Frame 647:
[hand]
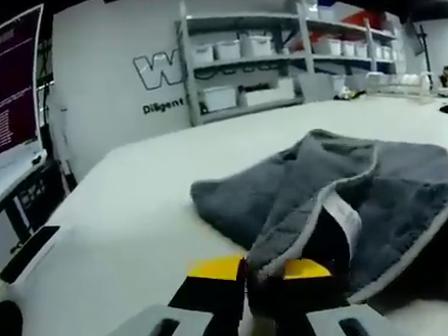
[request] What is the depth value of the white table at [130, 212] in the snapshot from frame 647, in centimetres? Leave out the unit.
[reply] 32
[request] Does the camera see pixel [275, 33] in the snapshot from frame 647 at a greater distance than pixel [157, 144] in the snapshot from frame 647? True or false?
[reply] True
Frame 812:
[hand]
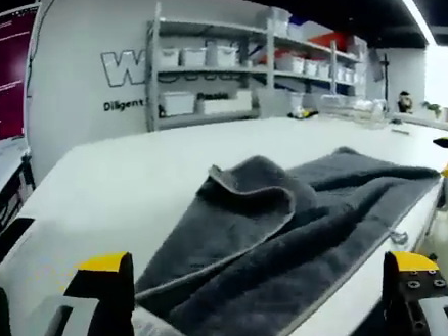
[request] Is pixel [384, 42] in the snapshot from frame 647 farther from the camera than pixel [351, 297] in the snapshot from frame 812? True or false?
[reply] True
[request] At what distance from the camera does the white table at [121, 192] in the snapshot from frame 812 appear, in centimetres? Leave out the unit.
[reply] 41
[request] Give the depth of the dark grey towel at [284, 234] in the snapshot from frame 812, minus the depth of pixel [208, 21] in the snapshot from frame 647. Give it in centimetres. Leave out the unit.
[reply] -192
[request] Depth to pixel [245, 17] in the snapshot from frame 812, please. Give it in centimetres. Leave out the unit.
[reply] 300
